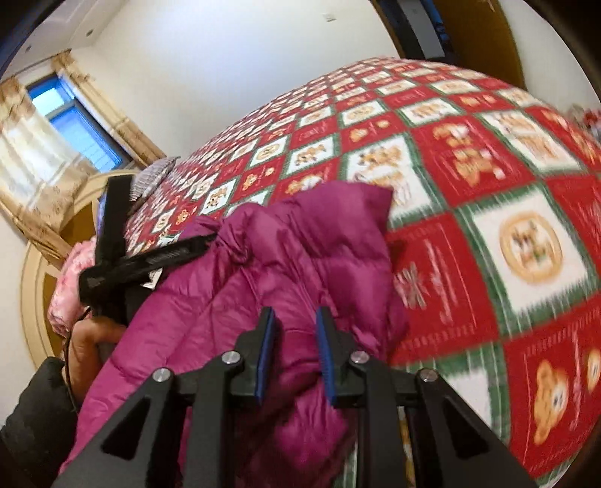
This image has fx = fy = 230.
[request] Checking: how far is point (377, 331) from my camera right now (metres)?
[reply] 0.107
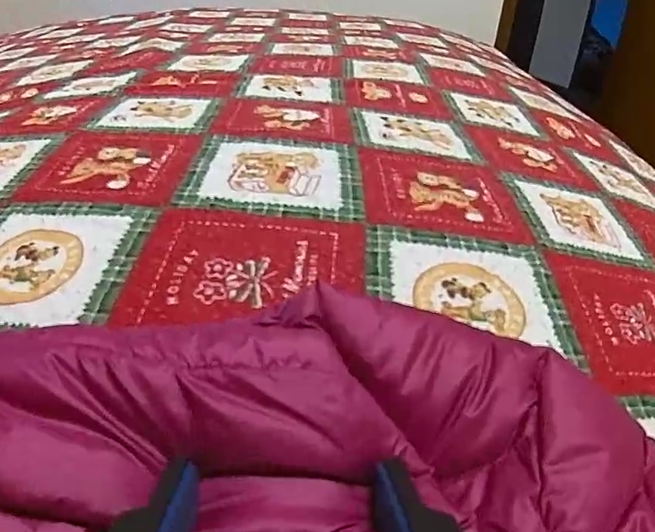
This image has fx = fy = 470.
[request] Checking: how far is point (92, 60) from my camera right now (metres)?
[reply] 0.488
